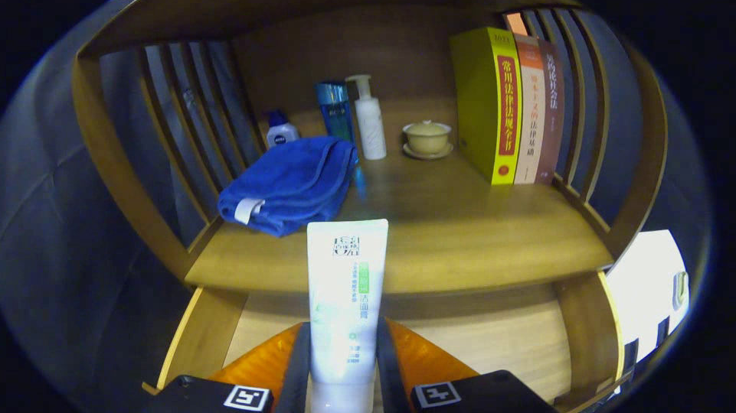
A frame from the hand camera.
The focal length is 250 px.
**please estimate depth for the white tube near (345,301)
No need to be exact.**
Around 4 in.

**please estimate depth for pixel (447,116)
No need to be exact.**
Around 18 in.

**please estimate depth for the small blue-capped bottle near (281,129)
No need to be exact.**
Around 18 in.

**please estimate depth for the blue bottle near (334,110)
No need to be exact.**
Around 16 in.

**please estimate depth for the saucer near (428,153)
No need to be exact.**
Around 17 in.

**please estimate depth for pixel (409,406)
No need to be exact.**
Around 2 in.

